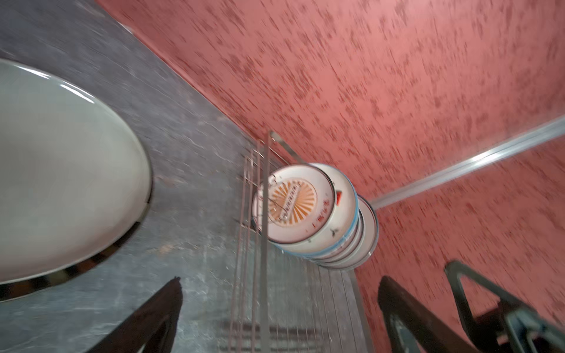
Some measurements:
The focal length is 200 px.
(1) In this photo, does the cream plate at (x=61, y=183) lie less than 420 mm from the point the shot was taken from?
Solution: Yep.
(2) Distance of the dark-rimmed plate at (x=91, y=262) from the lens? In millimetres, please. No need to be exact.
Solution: 192 mm.
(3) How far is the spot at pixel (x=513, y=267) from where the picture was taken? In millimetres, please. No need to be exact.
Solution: 576 mm.
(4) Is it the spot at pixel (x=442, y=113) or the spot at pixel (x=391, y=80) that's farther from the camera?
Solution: The spot at pixel (x=442, y=113).
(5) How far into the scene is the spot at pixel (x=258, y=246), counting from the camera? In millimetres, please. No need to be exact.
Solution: 418 mm.
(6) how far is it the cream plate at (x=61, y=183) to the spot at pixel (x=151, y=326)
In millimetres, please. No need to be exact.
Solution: 221 mm.
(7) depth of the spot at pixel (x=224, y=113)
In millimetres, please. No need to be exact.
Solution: 562 mm.
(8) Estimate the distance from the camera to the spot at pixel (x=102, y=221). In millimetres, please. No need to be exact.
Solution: 209 mm.
